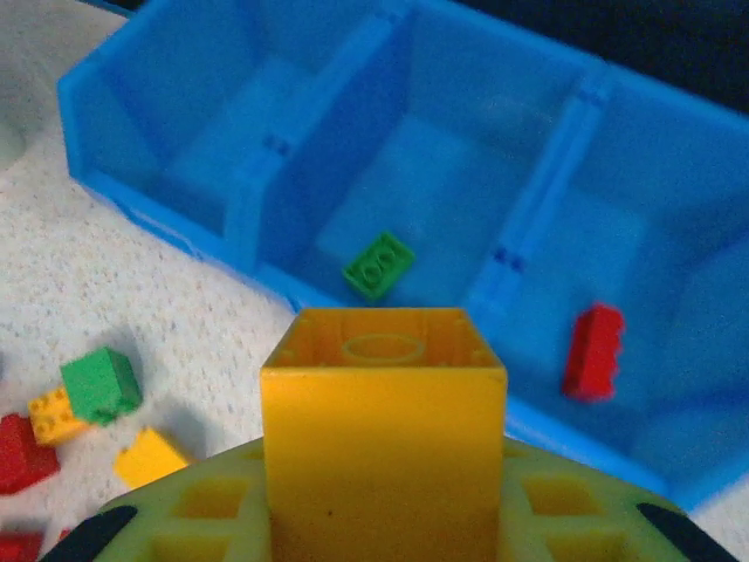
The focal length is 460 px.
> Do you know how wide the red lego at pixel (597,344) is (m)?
0.031
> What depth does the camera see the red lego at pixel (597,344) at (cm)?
31.1
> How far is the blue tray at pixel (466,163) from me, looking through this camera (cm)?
40.5
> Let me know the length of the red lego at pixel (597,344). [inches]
2.7
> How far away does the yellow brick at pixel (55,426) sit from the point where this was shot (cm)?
29.9
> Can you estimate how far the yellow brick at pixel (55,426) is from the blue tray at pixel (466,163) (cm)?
37.0
